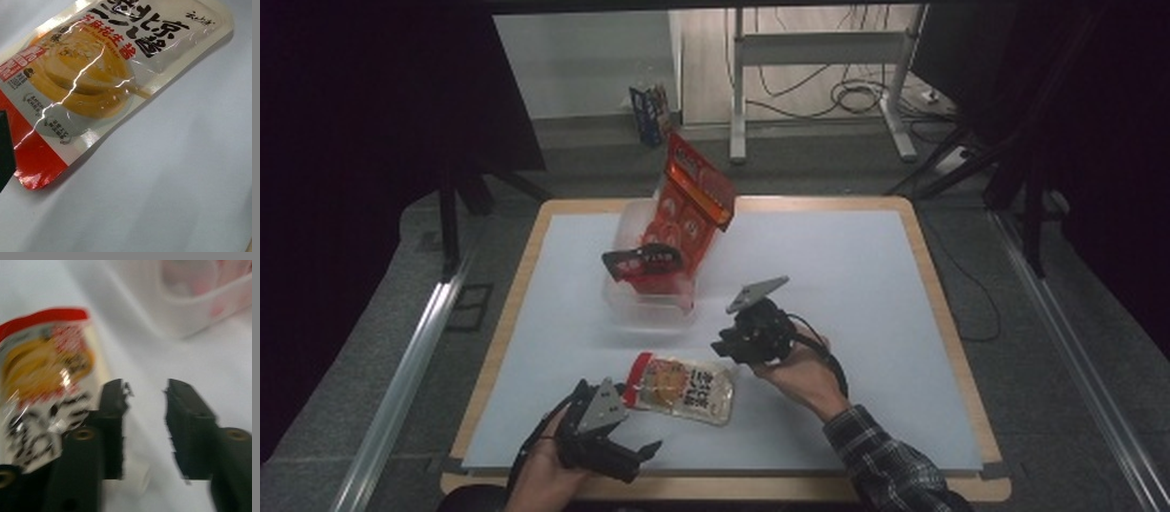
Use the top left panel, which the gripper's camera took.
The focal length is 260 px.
Query: Distance from camera: which is greater, the pouch at (96,74) or the point at (107,219)?
Result: pouch at (96,74)
Query: How far into the scene is the point at (36,175), counting from the camera? (Unit: centimeters) A rough figure will do. Just the number.
Result: 12
Query: is the point at (189,181) closer than 30 centimeters to the camera
Return a boolean.
Result: true
Query: distance from camera to the point at (130,78)? (Unit: centimeters) A rough figure will do. Just the number.
Result: 15
Query: does the camera sit more than 30 centimeters from the point at (182,158)
Return a boolean.
Result: false
